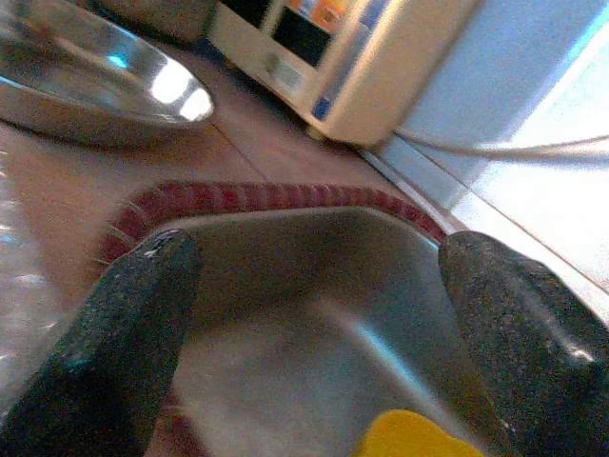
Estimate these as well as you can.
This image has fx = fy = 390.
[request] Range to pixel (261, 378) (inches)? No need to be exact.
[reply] About 12 in from the camera.
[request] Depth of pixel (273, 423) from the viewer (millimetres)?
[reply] Estimated at 294 mm.
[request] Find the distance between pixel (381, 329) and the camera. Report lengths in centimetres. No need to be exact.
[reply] Its depth is about 40 cm.
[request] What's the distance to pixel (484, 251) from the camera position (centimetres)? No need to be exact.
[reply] Depth: 8 cm.
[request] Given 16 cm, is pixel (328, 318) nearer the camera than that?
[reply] no
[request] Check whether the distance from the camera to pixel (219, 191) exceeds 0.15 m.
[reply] yes
